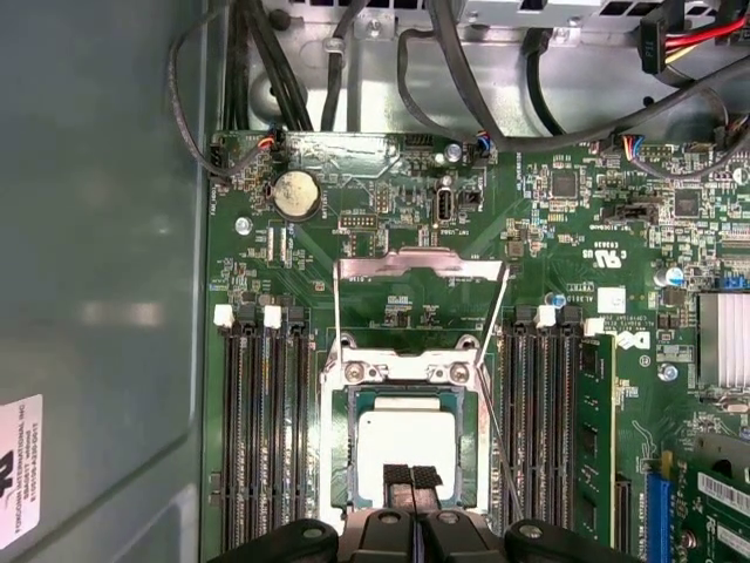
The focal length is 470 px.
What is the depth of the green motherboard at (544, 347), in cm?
20.6
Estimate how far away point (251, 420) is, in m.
0.204
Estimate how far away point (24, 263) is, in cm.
10.1
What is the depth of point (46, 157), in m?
0.107
